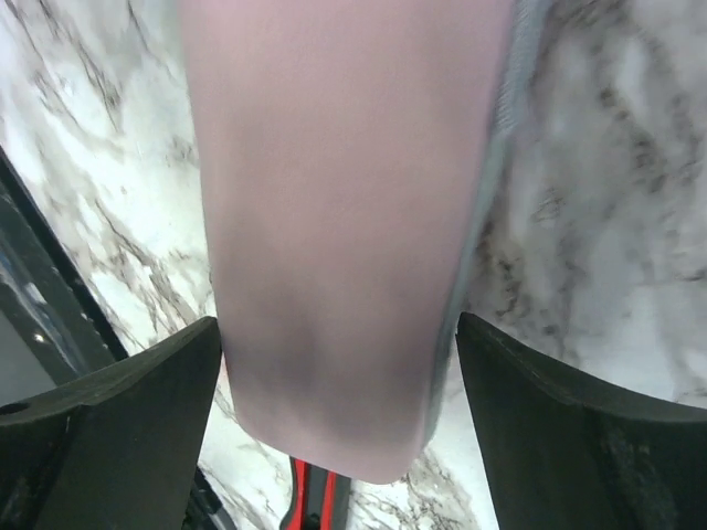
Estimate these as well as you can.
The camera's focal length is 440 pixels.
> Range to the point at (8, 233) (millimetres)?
The camera is separated from the point at (8, 233) by 292 millimetres.
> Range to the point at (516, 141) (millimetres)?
The camera is separated from the point at (516, 141) by 120 millimetres.
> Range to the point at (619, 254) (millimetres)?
The camera is separated from the point at (619, 254) by 122 millimetres.
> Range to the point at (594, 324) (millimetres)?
The camera is separated from the point at (594, 324) by 135 millimetres.
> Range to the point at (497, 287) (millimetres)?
The camera is separated from the point at (497, 287) by 144 millimetres.
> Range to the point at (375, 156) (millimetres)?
The camera is separated from the point at (375, 156) by 96 millimetres.
